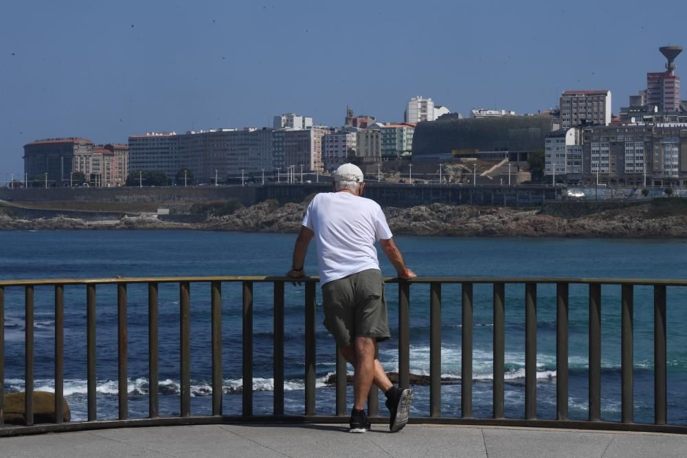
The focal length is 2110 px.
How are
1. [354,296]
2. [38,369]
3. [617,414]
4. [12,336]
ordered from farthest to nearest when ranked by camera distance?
[12,336], [38,369], [617,414], [354,296]

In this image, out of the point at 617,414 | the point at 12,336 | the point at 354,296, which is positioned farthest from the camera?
the point at 12,336

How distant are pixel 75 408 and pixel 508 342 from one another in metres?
23.3

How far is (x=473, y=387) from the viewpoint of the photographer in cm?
3394

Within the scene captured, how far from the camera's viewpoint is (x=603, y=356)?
44375mm

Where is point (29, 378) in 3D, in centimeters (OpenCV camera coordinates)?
(-185, 88, 1245)

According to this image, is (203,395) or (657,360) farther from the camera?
(203,395)

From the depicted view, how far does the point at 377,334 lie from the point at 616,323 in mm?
52433

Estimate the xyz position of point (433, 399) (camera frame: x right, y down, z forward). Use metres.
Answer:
(0.53, 1.01, 12.54)

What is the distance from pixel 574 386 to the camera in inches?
1426

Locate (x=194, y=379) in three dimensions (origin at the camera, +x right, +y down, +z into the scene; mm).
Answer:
(-2630, 2648, 37219)

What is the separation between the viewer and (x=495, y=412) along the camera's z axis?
12.4 m

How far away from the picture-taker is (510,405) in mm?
31172

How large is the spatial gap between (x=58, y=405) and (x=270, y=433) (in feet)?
4.31

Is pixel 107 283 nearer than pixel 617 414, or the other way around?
pixel 107 283

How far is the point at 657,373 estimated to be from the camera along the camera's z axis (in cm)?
1245

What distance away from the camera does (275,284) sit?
13.3 metres

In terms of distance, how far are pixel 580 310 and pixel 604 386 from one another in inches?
1667

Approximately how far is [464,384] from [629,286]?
1.14m

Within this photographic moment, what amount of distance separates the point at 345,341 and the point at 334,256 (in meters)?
0.49

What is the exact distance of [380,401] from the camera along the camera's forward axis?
29.4m

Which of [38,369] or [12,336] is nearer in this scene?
[38,369]

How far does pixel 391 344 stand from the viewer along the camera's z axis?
1907 inches
